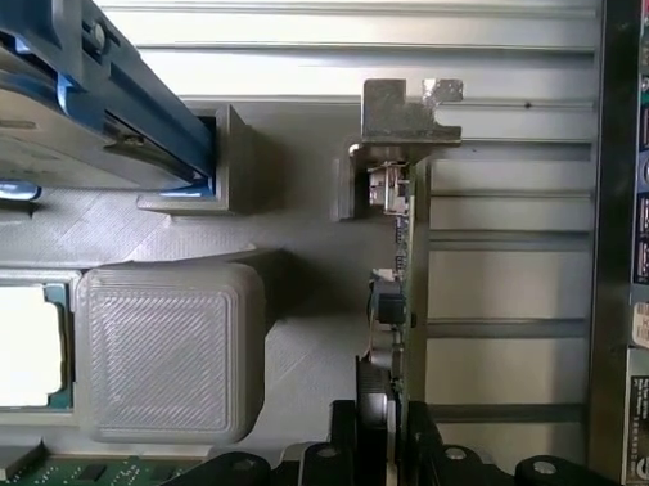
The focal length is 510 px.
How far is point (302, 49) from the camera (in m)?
0.22
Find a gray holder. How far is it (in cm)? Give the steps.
Position in the image: (160, 352)
Edges: (78, 349), (264, 354)
Apparent size = √((264 - 78)² + (354 - 349)²) = 186 px
Actual size ≈ 2.9 cm
Distance from the camera = focal length · actual size / apparent size = 510 · 2.9 / 186 = 8.0 cm
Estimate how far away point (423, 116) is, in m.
0.10
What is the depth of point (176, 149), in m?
0.14
